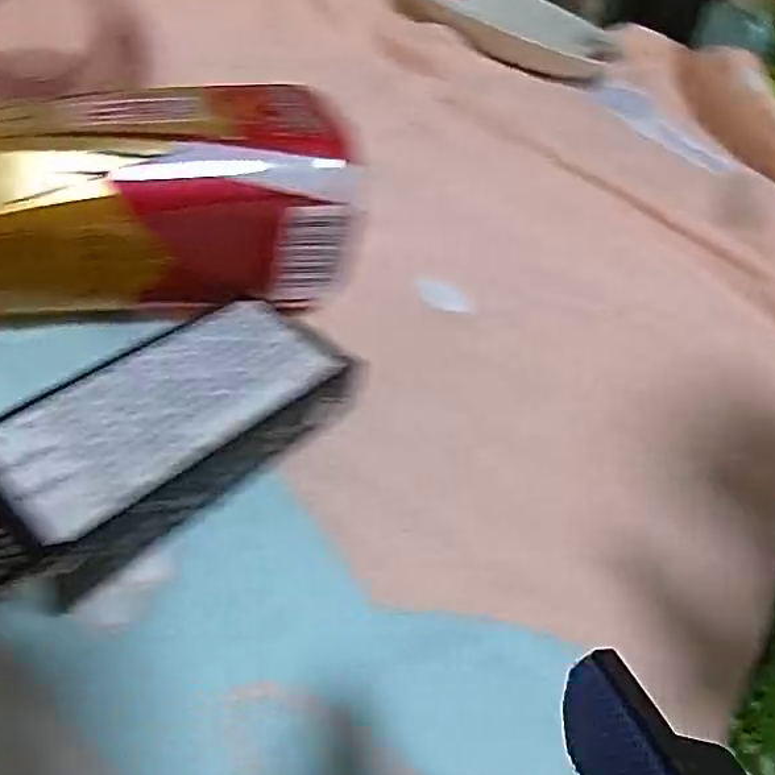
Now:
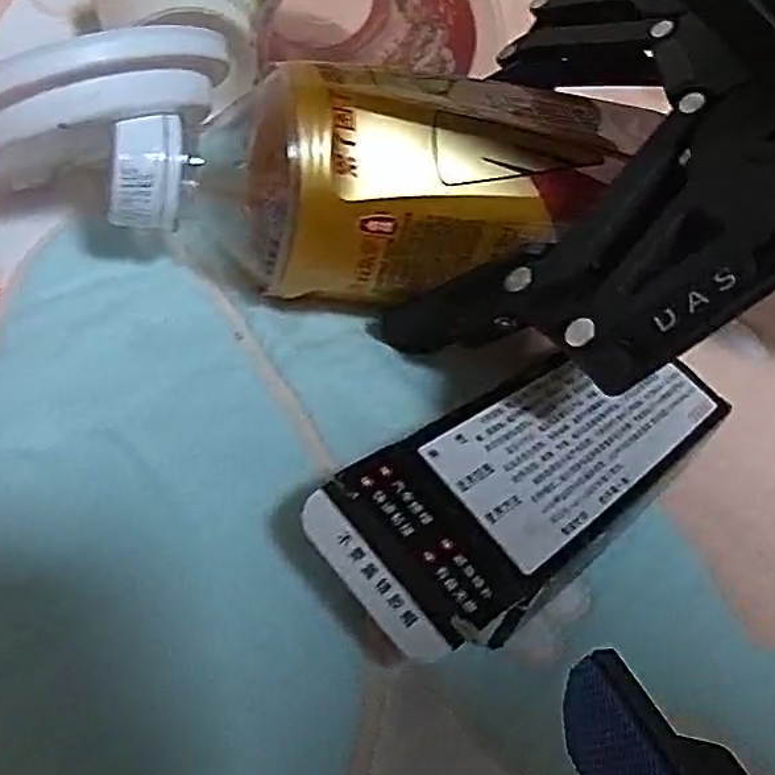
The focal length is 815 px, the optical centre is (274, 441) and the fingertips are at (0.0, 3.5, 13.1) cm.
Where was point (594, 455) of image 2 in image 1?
[171, 427]
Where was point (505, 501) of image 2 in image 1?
[61, 476]
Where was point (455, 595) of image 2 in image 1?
out of view
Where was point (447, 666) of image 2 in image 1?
[4, 632]
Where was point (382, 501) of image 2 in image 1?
out of view
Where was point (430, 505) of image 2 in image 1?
out of view
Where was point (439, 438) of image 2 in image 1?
[4, 426]
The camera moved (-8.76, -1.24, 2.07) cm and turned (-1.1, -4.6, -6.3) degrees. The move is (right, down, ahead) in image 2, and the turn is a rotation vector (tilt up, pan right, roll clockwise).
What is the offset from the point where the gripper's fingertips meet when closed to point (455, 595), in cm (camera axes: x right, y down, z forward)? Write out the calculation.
Same point in image 1: out of view, so can't triangulate
Depth by eye ≈ 15.3 cm
Right of the camera = (x - centre x) * depth / focal length = (455 - 274) * 15.3 / 815 = 3.4 cm
Down from the camera = (y - centre y) * depth / focal length = (595 - 441) * 15.3 / 815 = 2.9 cm
From the fingertips = (right, down, depth) - fingertips = (3.4, 2.9, 15.3) - (0.0, 3.5, 13.1) = (3.4, -0.6, 2.2) cm
Would the fingertips close on that exact spot? no
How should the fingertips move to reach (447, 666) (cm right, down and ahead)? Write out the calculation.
Same point in image 1: (4, 632)
Lens distortion: significant, but it mostly cancels in the depth
Without the rotation = (4, 632) rotated by (1.1, 4.6, 6.3) degrees = (58, 585)
Parallax in x = 58 - 447 = -389 px
Pixels from centre = 58 - 274 = -216 px
Depth = (focal length * move right - pixels from centre * move ahead) / parallax = (815 * (-8.76) - (-216) * 2.07) / (-389) = (-7139.4 - (-447.12)) / (-389) = -6692.28 / (-389) = 17.2 cm
Right of the camera ≈ 3.8 cm
Down from the camera ≈ 5.0 cm
From the fingertips = (right, down, depth) - fingertips = (3.8, 5.0, 17.2) - (0.0, 3.5, 13.1) = (3.8, 1.5, 4.1) cm
Would the fingertips close on that exact spot? no
